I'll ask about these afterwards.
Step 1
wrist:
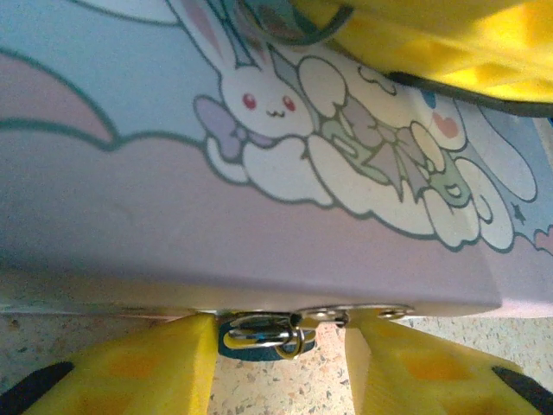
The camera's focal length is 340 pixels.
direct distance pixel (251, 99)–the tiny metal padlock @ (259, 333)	2.1 inches
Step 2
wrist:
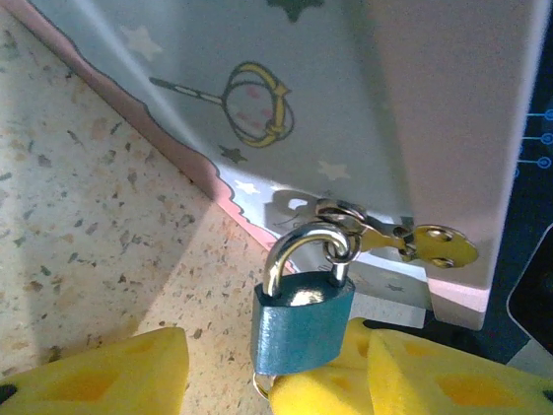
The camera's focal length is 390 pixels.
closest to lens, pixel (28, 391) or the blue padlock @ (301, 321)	Pixel (28, 391)
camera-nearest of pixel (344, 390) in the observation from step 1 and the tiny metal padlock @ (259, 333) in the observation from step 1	The tiny metal padlock @ (259, 333) in the observation from step 1
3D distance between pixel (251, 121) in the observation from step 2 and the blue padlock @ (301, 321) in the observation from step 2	1.9 inches
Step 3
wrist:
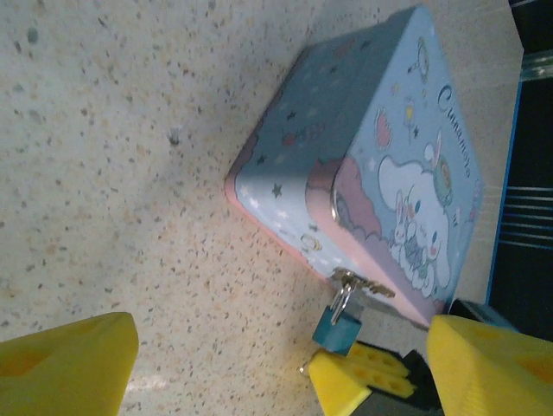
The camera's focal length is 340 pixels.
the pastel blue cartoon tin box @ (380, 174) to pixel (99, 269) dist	5.2 inches
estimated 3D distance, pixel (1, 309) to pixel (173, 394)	3.7 inches
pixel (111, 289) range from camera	5.8 inches
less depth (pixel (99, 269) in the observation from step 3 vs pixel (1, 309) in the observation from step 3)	Pixel (1, 309) in the observation from step 3
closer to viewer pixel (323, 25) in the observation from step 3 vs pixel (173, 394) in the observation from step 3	Pixel (173, 394) in the observation from step 3
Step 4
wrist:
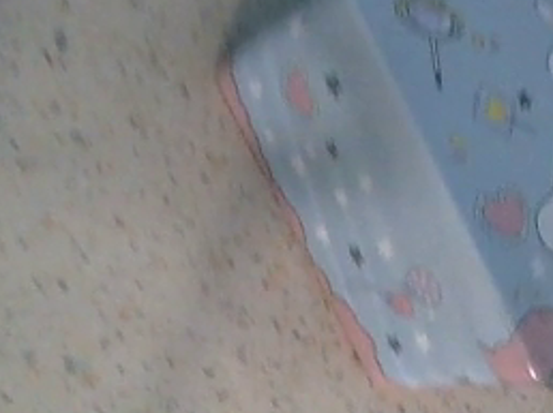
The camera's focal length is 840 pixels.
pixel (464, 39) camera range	8.5 inches
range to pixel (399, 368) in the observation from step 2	2.8 inches
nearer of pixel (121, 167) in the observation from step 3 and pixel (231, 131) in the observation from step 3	Pixel (121, 167) in the observation from step 3
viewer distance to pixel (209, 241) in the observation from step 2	4.6 inches
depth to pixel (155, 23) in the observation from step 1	1.5 inches
